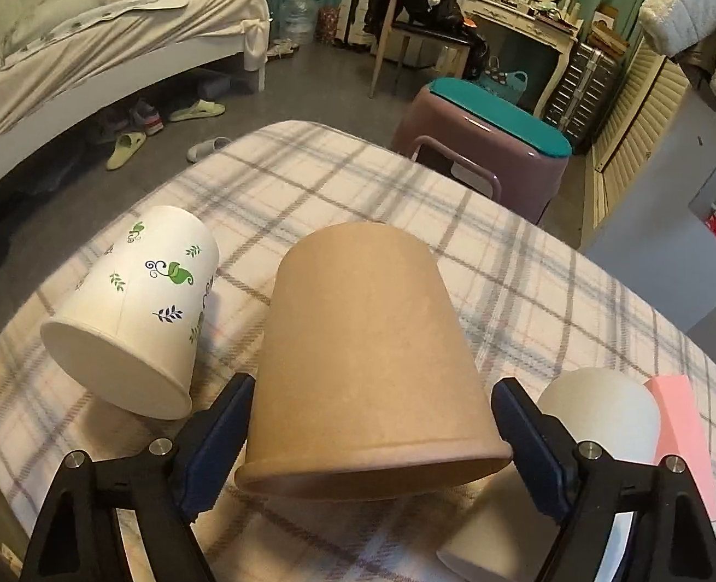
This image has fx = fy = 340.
Operator: How far away from the viewer does the surface at (x=599, y=411) sit in centimetres? Digits only.
Robot: 10.0
Operator: Of the two, the surface at (x=199, y=51) and the surface at (x=472, y=213), which is closest to the camera?
Robot: surface at (x=472, y=213)
Operator: Please give distance of the surface at (x=599, y=411) from the surface at (x=199, y=51). [centimetres] Digits only.
Robot: 156.3
Operator: Report the point-to-point distance between the surface at (x=353, y=180) and the surface at (x=472, y=213). [centimetres] Digits only.
Robot: 9.7
Operator: Please determine whether the surface at (x=353, y=180) is closer to the camera than the surface at (x=428, y=412). True or false?
Robot: False.
Operator: From where this photo was taken, how far away is the surface at (x=198, y=210) in centimetres? Digits only.
Robot: 21.3
Operator: What's the distance to the surface at (x=291, y=207) from the camera position in centimetres? Digits only.
Robot: 22.6
Operator: Could you tell me how far apart the surface at (x=198, y=210) and the surface at (x=428, y=412) really are in centimetres? Digits only.
Robot: 20.7
